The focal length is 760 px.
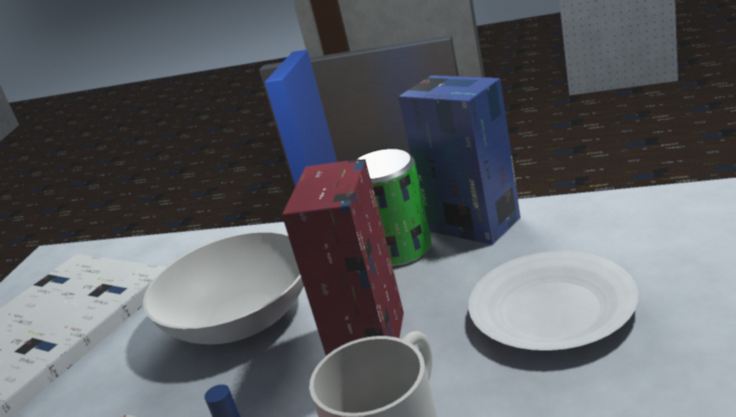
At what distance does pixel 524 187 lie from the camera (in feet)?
9.45

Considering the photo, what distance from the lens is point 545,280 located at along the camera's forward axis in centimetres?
73.3

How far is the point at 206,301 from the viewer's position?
835 mm

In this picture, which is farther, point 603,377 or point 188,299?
point 188,299

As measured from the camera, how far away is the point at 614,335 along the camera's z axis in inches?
25.58

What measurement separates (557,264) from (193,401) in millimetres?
371

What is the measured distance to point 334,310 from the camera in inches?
25.43

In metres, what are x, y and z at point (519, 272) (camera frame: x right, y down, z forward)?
(0.149, 0.063, 0.742)

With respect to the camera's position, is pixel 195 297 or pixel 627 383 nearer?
pixel 627 383

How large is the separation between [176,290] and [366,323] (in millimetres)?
276

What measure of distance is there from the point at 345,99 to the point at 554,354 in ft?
7.54

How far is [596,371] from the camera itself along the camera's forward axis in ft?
2.02

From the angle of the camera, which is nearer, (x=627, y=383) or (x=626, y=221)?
(x=627, y=383)

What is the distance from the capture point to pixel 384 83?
9.194 ft

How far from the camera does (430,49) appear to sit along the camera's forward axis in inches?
106.37

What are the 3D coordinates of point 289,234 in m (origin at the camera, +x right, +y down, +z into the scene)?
(-0.064, 0.022, 0.615)

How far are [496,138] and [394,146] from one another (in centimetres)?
213.5

